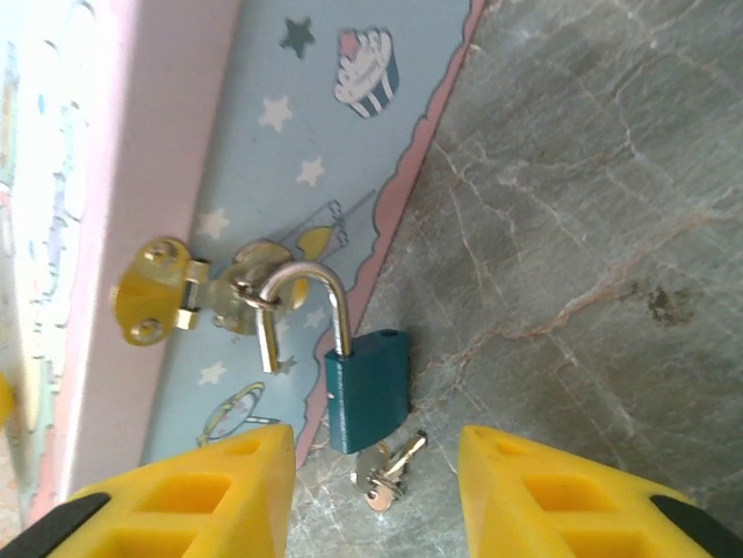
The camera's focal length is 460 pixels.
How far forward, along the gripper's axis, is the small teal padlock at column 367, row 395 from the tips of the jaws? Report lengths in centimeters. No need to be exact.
Around 2 cm forward.
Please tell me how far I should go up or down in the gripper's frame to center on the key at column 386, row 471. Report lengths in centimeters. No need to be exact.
Move the gripper 4 cm down.
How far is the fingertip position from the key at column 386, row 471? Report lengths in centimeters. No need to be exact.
About 4 cm.
